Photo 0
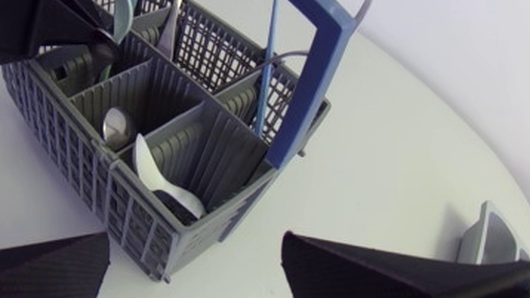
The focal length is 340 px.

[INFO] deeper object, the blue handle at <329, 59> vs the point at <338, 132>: The point at <338, 132>
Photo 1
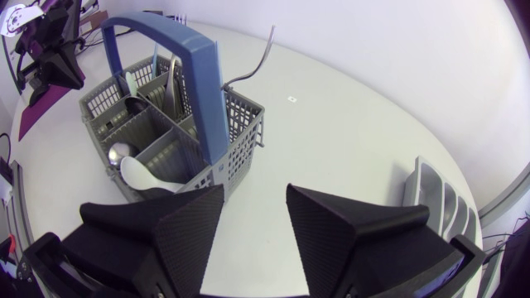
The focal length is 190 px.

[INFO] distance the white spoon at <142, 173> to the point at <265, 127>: 23cm
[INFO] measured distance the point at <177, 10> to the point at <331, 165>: 101cm
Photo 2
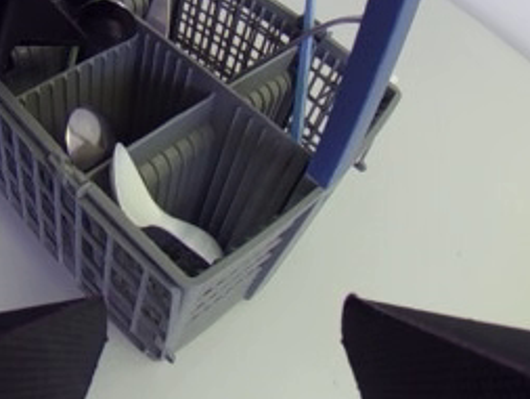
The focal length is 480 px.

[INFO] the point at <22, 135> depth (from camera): 16cm
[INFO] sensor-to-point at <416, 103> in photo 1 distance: 44cm
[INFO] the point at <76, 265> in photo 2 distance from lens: 20cm
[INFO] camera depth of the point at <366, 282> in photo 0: 7cm
